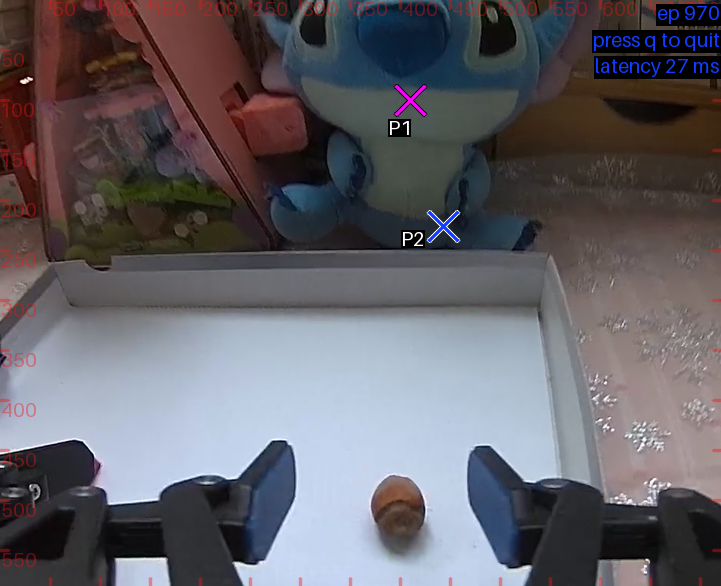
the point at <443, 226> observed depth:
32 cm.
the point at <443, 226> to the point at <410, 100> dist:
8 cm.
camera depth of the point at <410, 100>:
29 cm.
